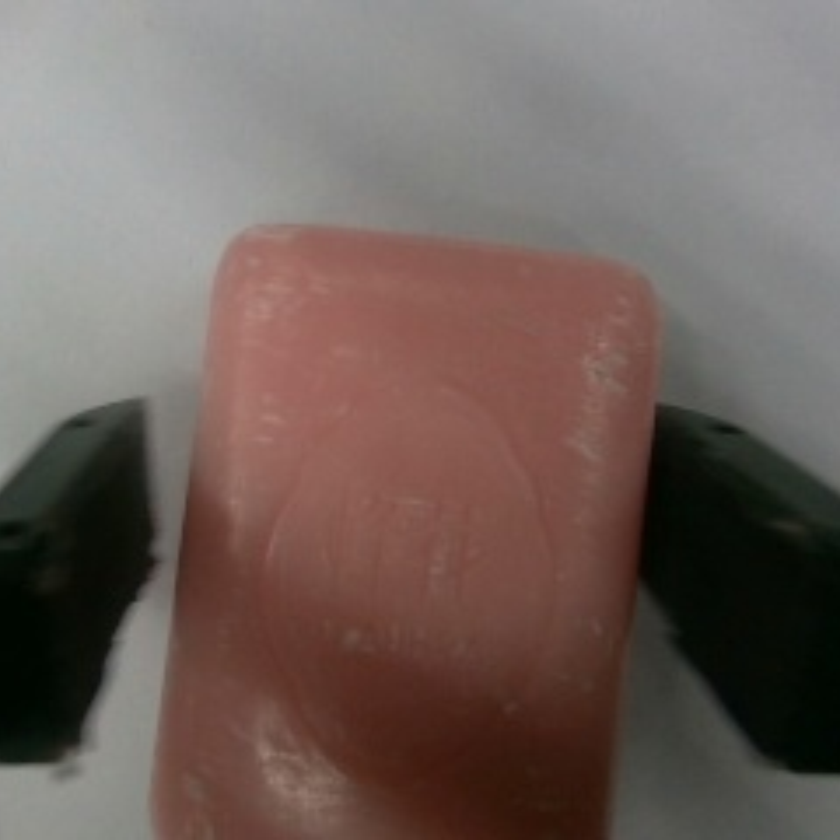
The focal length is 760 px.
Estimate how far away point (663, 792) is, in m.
0.11
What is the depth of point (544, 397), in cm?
8.1
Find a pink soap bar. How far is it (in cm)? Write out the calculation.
Location: (404, 586)
Edge pixels: (185, 526), (631, 575)
Size in the image = sqrt((631 - 185)^2 + (575 - 526)^2) = 449 px
True size: about 4.3 cm
Distance from the camera = focal length * true size / size in the image = 760 * 4.3 / 449 = 7.3 cm
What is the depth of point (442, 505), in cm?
7.2
